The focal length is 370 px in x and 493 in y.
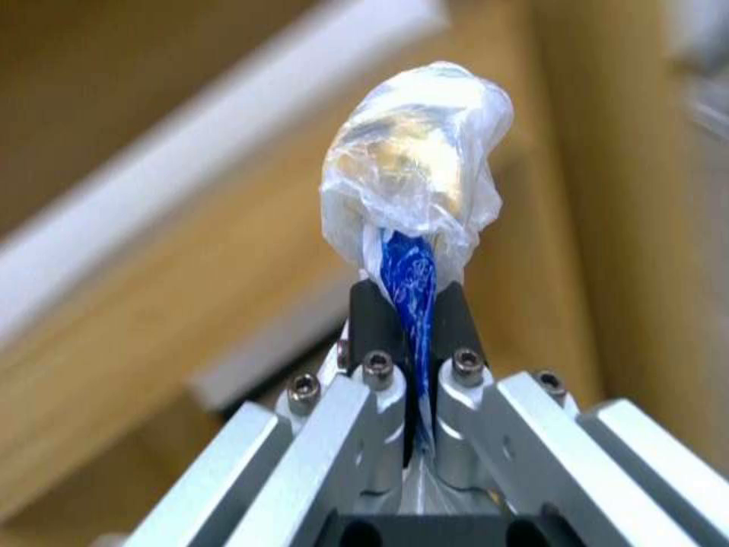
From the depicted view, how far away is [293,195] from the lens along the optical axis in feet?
0.98

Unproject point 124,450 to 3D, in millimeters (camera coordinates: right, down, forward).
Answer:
(-222, 123, 339)

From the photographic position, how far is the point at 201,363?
0.33 meters

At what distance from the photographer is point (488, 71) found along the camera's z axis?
1.004 feet

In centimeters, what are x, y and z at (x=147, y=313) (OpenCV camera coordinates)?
(-18.2, 2.5, 30.8)

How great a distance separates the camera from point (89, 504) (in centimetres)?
35.5

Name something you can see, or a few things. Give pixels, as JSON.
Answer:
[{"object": "white wad", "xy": [414, 167]}]

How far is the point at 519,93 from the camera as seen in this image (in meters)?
0.32

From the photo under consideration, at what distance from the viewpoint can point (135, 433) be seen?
33.5 cm

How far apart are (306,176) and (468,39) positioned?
157 mm

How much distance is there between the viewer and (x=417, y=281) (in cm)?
11.8

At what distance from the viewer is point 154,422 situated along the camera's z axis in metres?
0.34
